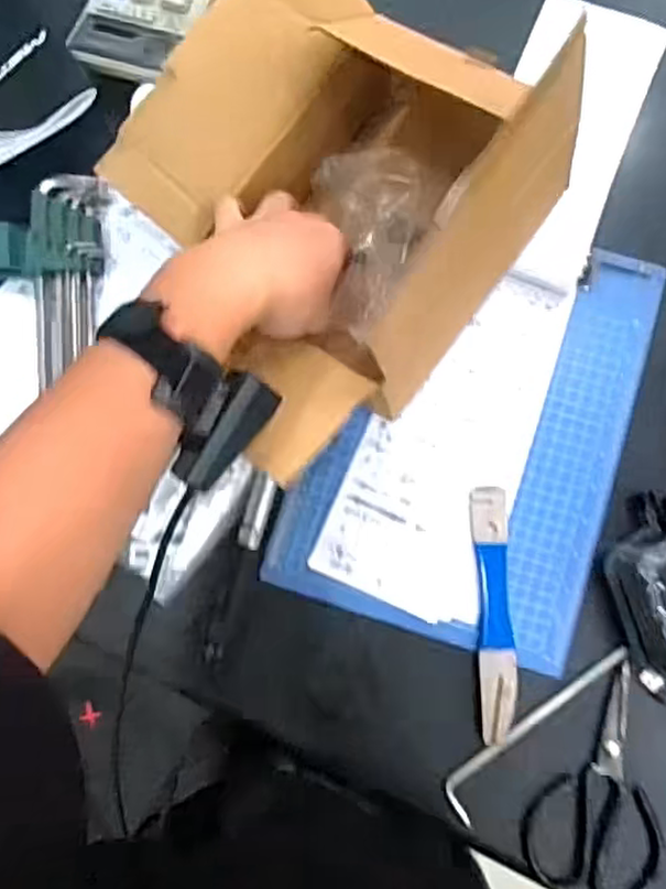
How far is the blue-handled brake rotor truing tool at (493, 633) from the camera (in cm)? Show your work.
Opposite edges: (487, 487), (501, 741)
Real size across the view: about 18.0 cm
Size in the image = sqrt((501 - 487)^2 + (741 - 487)^2) = 254 px
Focal length: about 750 px
Distance from the camera = focal length * real size / size in the image = 750 * 18.0 / 254 = 53.1 cm
